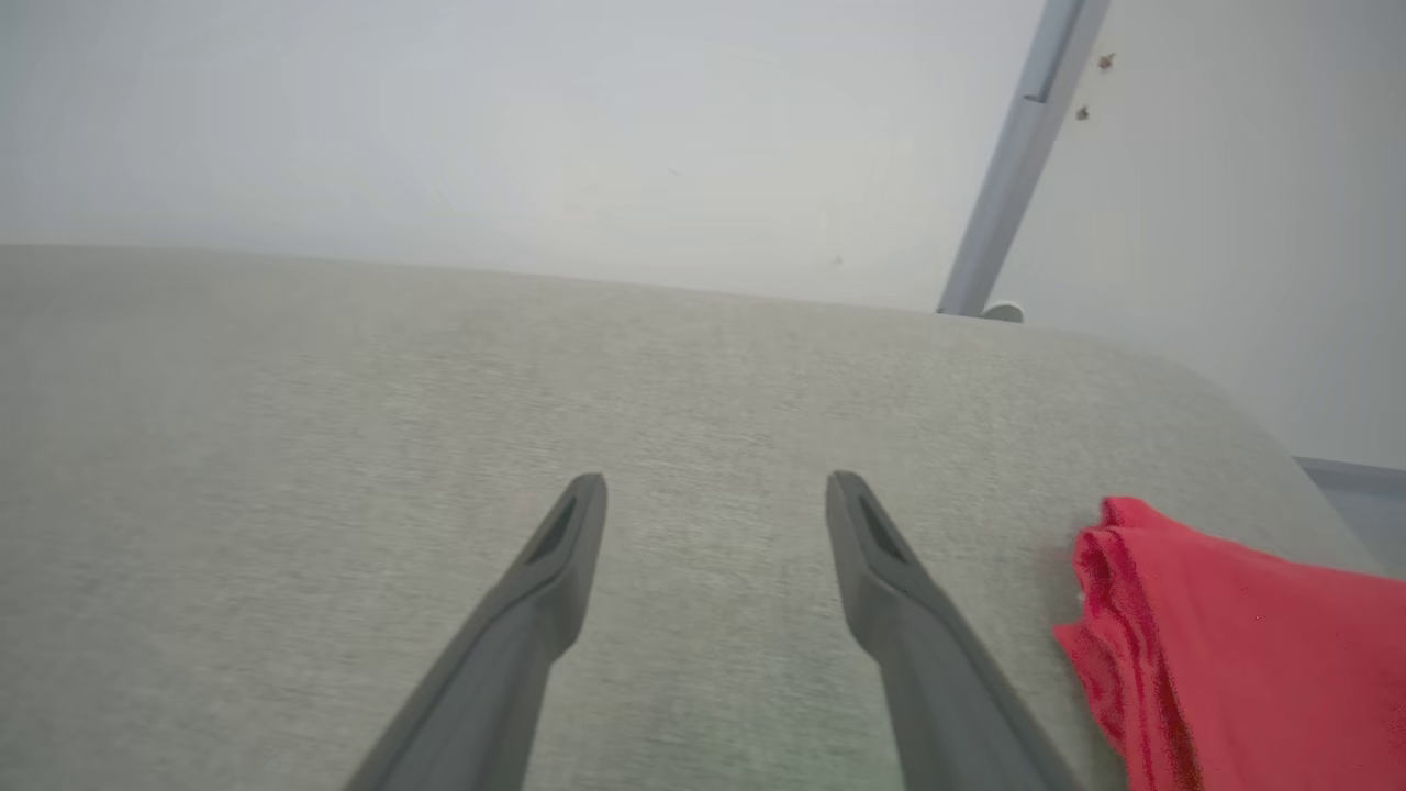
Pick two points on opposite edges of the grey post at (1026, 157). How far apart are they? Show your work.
Real span ~ 4.6 cm
Endpoints: (996, 145), (1045, 165)
Span in pixels = sqrt((1045 - 996)**2 + (165 - 145)**2) = 53 px
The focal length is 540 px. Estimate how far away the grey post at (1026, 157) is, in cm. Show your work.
Distance from the camera = focal length * real span / span in pixels = 540 * 4.6 / 53 = 46.9 cm
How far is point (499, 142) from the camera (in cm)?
46.0
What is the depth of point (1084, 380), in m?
0.29
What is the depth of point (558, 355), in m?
0.27
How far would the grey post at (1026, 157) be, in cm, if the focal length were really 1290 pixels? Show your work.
Distance from the camera = focal length * real span / span in pixels = 1290 * 4.6 / 53 = 112.0 cm
